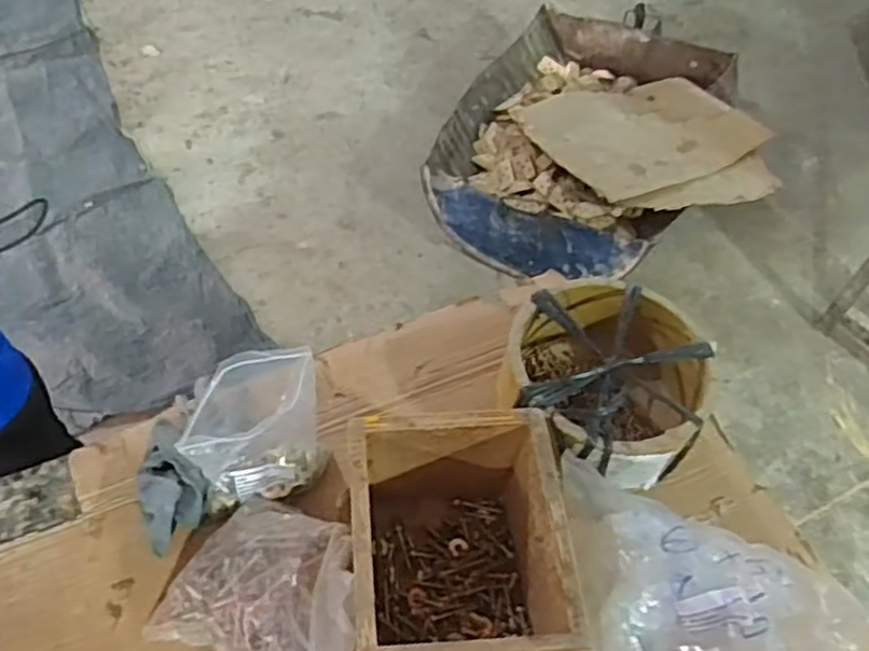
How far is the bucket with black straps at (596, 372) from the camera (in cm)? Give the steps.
Opposite edges: (518, 313), (702, 430)
Actual size ≈ 23.8 cm
Apparent size = √((702 − 518)² + (430 − 313)²) = 218 px
Focal length ≈ 750 px
Depth = focal length × actual size ÷ apparent size = 750 × 23.8 ÷ 218 = 81.9 cm
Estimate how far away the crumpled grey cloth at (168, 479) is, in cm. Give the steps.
Opposite edges: (164, 419), (157, 556)
Actual size ≈ 14.2 cm
Apparent size = √((164 − 157)² + (556 − 419)²) = 137 px
Depth = focal length × actual size ÷ apparent size = 750 × 14.2 ÷ 137 = 77.7 cm
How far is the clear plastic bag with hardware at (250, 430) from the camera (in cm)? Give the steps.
Opposite edges: (244, 353), (243, 503)
Actual size ≈ 14.7 cm
Apparent size = √((244 − 243)² + (503 − 353)²) = 150 px
Depth = focal length × actual size ÷ apparent size = 750 × 14.7 ÷ 150 = 73.5 cm
